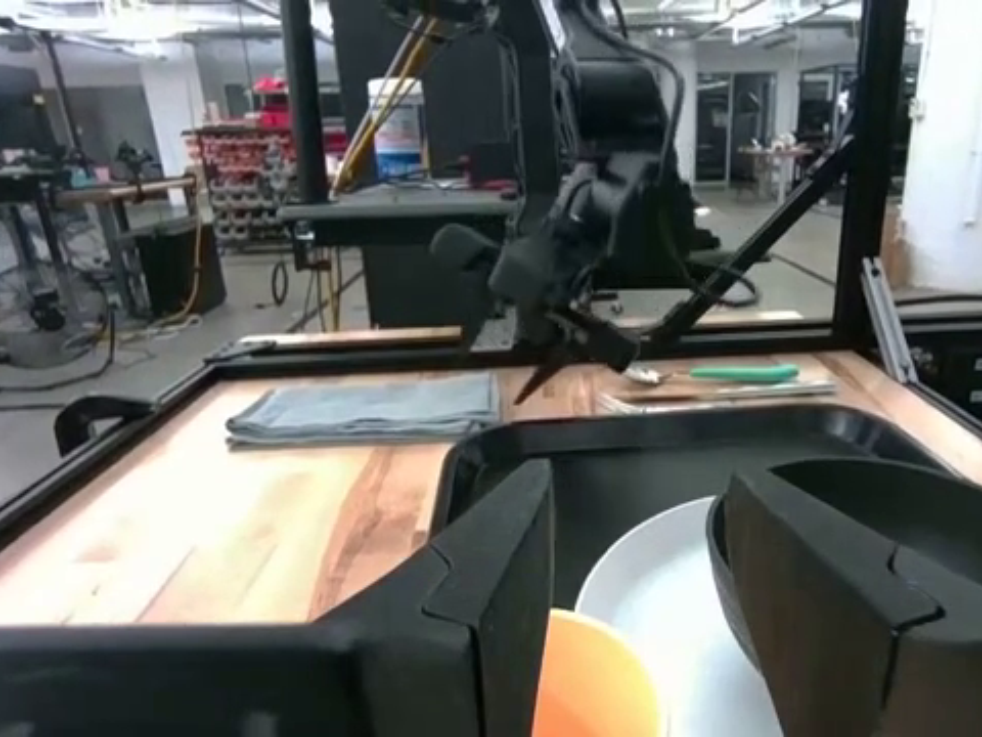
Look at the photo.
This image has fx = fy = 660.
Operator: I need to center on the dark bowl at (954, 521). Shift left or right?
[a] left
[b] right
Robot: b
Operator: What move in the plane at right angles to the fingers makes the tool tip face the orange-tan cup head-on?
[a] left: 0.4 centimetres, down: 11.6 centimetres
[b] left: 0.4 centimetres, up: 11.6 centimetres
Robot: a
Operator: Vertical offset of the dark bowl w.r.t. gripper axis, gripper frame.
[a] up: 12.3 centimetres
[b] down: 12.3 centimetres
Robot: b
